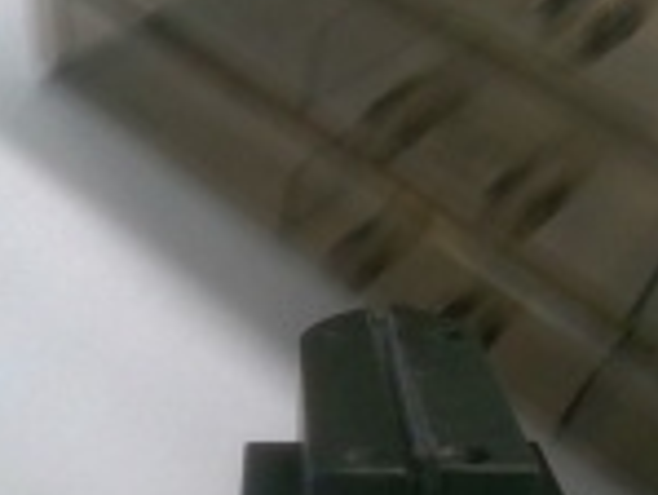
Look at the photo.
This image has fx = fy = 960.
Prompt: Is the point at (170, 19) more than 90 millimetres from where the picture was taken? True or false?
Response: True

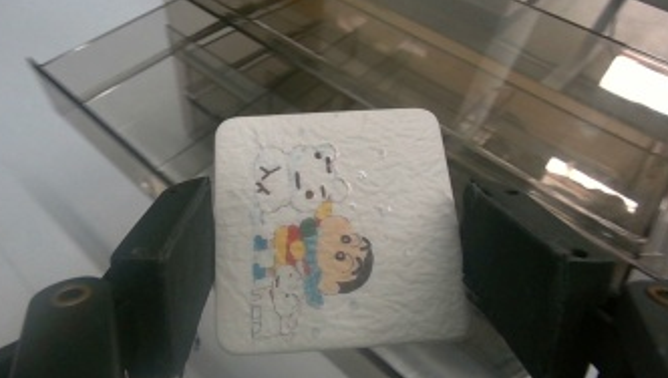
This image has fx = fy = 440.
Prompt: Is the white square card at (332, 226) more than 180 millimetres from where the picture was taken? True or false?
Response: False

